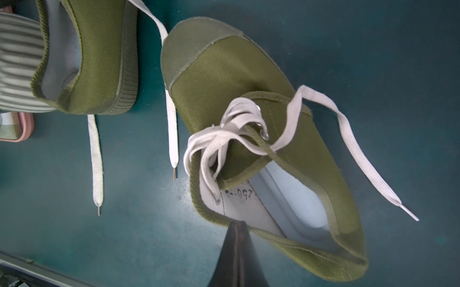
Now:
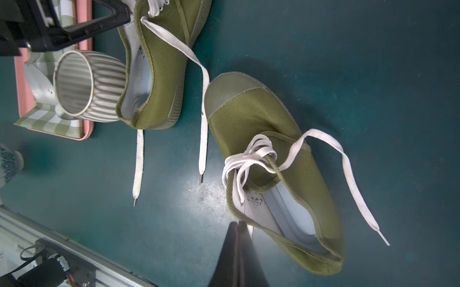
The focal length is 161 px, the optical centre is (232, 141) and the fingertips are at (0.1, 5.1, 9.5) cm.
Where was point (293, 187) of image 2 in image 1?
[296, 165]
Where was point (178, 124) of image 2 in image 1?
[138, 107]
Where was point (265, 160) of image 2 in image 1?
[245, 133]
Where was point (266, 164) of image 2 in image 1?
[248, 139]
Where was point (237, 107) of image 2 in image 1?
[206, 67]
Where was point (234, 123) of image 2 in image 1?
[204, 89]
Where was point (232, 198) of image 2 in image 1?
[201, 195]
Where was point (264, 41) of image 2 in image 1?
out of view
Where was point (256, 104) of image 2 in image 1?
[232, 58]
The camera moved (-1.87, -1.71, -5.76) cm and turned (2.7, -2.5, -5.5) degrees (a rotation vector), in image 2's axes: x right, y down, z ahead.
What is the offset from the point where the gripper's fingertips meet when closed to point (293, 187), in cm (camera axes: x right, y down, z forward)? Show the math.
In image 1: (296, 165)
Lens distortion: small
With the camera's turn undone = (296, 165) rotated by (-2.7, 2.5, 5.5) degrees = (302, 180)
Shift in x = 302 - 293 = 9 px, too small to triangulate
Depth ~ 16.6 cm
Right of the camera ~ 6.3 cm
Down from the camera ~ 4.4 cm
Offset = (right, down, depth) - fingertips = (6.3, 4.4, 16.6) - (0.1, 5.1, 9.5) = (6.2, -0.7, 7.1) cm
Between the fingers? no
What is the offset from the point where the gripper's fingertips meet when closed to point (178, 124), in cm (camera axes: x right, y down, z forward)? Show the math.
In image 1: (138, 107)
Lens distortion: small
With the camera's turn undone = (138, 107) rotated by (-2.7, 2.5, 5.5) degrees = (151, 107)
Shift in x = 151 - 178 = -27 px
Pixels from centre = 151 - 232 = -81 px
Depth = (focal length * move right - pixels from centre * move ahead) / shift = (161 * (-1.87) - (-81) * (-5.76)) / (-27) = (-301.07 - 466.56) / (-27) = -767.63 / (-27) = 28.4 cm
Right of the camera ~ -9.5 cm
Down from the camera ~ -2.7 cm
Offset = (right, down, depth) - fingertips = (-9.5, -2.7, 28.4) - (0.1, 5.1, 9.5) = (-9.6, -7.8, 18.9) cm
Between the fingers? no
